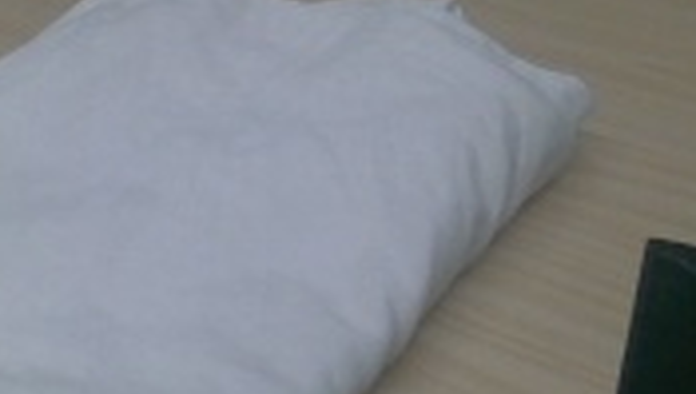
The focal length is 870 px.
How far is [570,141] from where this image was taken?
28.2 centimetres

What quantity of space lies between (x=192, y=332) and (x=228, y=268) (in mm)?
23

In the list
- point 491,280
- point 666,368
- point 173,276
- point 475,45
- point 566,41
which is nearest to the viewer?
point 666,368

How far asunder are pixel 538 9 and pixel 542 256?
0.155 metres

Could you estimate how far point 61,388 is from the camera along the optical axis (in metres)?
0.185

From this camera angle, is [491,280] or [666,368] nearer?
[666,368]

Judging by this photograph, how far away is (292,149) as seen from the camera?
25.8 cm

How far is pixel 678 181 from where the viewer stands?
295 millimetres

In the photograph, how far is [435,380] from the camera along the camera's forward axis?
22.3 centimetres

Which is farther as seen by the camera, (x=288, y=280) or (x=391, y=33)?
(x=391, y=33)

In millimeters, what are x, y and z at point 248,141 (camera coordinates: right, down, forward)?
(-31, -17, 261)

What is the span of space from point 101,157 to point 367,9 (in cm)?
11.6

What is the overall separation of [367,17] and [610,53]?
10.4cm

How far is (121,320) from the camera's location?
20.6cm

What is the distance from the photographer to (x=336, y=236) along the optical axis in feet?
0.761

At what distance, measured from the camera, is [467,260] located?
0.244 m

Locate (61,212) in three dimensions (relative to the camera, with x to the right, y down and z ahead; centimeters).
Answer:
(-8.0, 0.4, 23.3)

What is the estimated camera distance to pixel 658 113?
12.84 inches

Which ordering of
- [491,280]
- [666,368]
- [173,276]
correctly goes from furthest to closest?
[491,280], [173,276], [666,368]

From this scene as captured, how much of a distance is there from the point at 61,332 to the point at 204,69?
0.122 meters

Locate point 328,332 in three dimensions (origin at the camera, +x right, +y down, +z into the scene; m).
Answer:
(-0.005, 0.032, 0.208)

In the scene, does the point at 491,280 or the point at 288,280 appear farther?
the point at 491,280

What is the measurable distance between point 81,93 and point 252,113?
0.188ft
